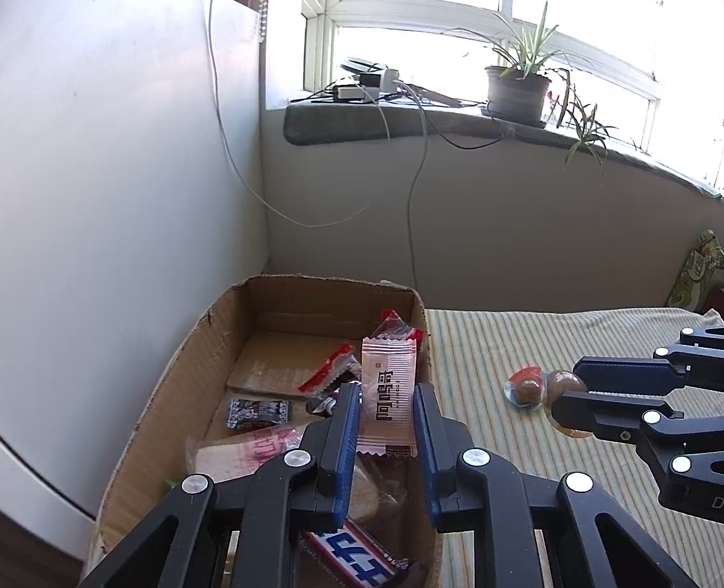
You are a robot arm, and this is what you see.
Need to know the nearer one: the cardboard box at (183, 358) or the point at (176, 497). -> point at (176, 497)
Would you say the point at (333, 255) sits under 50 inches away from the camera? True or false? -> True
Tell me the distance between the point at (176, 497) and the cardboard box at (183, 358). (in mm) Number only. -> 181
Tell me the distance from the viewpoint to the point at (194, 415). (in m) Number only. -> 0.22
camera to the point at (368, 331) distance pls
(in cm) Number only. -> 32
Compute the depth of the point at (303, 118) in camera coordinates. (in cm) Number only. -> 56
